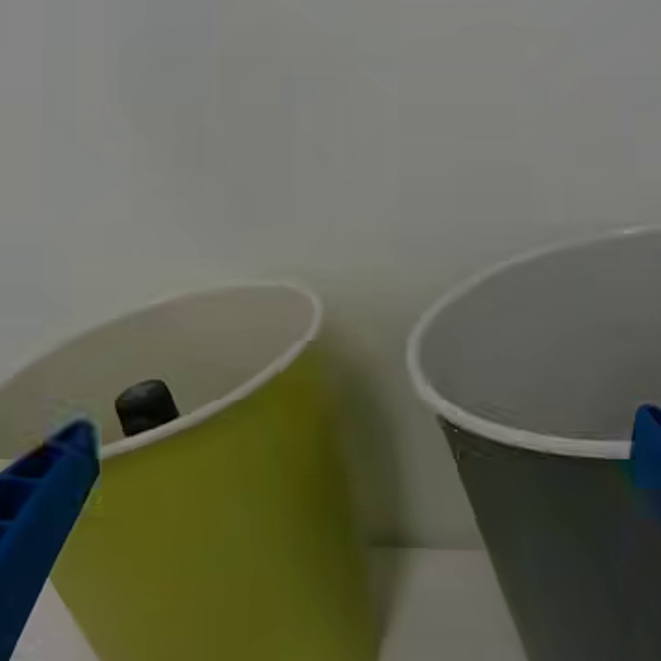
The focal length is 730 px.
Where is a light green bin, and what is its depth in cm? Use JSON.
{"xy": [230, 558], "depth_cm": 35.0}
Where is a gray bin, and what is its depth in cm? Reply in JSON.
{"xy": [608, 591], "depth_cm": 25.7}
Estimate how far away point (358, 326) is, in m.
0.48
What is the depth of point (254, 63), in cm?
43.1
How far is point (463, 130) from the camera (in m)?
0.41
